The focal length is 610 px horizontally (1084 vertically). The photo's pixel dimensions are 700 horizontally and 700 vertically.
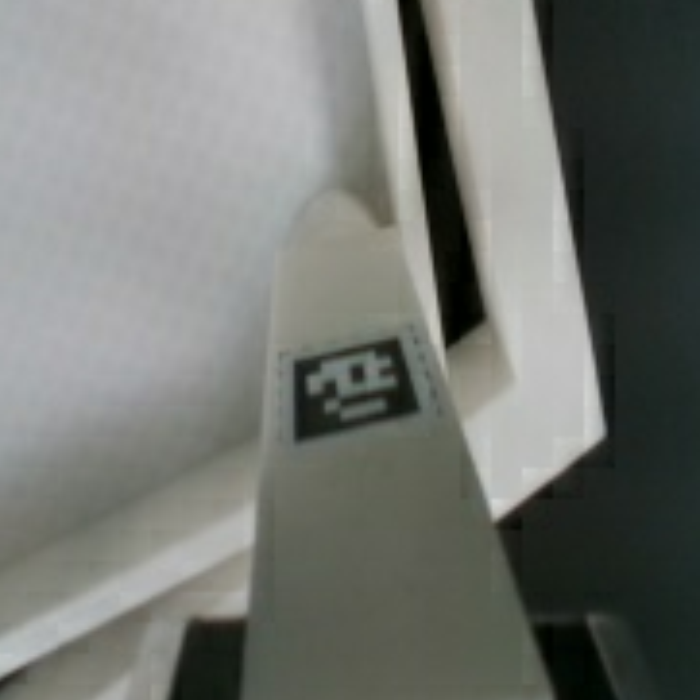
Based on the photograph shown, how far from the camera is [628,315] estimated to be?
192 millimetres

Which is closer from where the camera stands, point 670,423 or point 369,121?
point 369,121

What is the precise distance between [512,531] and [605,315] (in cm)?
4.9

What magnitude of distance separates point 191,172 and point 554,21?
10.4cm

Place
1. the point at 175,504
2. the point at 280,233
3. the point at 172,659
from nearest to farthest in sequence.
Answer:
1. the point at 172,659
2. the point at 175,504
3. the point at 280,233

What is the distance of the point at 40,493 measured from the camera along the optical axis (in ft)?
0.57

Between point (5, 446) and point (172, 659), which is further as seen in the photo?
point (5, 446)

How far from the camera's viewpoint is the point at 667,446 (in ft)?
0.66

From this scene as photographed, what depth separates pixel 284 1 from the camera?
163 mm

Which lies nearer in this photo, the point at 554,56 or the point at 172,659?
the point at 172,659

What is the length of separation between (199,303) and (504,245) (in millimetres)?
82

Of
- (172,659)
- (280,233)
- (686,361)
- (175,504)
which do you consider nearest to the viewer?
(172,659)

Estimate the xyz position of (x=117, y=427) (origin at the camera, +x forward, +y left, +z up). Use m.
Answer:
(0.154, 0.059, -0.011)

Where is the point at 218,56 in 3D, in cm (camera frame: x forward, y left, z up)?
(16.4, 3.5, 4.5)

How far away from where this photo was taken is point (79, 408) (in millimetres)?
159

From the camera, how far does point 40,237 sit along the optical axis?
0.474 ft

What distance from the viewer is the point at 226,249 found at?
0.17 metres

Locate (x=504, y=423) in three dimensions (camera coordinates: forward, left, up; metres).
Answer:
(0.168, -0.042, -0.011)

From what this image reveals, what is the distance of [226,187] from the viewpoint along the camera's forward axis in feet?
0.56

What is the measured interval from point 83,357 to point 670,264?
17.1 centimetres

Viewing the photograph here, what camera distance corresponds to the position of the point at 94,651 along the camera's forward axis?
18.2 centimetres

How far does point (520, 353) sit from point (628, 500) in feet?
0.22
